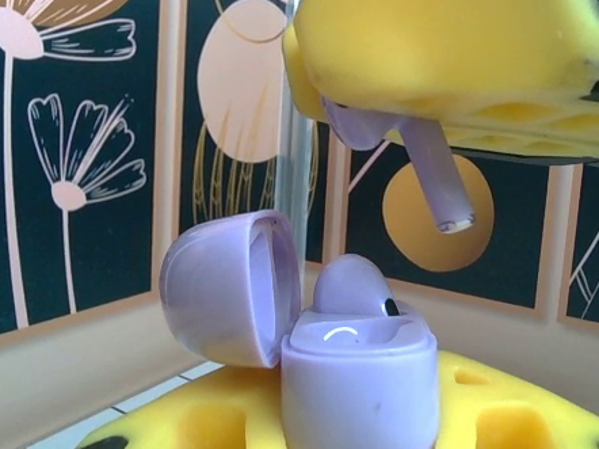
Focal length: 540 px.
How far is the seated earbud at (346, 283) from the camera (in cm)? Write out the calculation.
Actual size ≈ 1.1 cm
Endpoints: (317, 282), (388, 286)
Apparent size = √((388 - 317)² + (286 - 282)²) = 71 px
Distance = focal length · actual size / apparent size = 540 · 1.1 / 71 = 8.4 cm
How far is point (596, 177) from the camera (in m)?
0.693
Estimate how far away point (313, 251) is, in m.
0.919
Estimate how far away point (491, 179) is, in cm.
76.3
